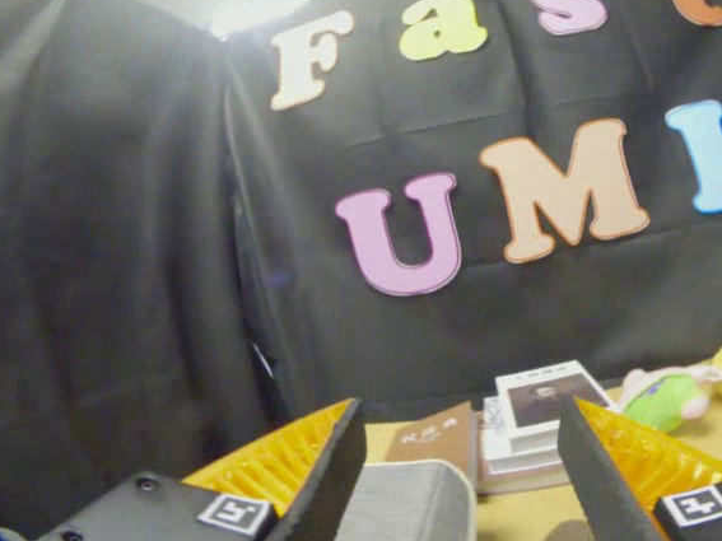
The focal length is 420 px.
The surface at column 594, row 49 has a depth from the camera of 0.836 meters.
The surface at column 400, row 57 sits 1.050 meters from the camera.
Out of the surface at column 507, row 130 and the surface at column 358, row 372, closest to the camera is the surface at column 507, row 130.
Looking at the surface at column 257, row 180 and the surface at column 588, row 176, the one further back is the surface at column 257, row 180.
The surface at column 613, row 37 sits 0.809 meters from the camera.
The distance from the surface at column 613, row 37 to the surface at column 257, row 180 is 1.136 meters.
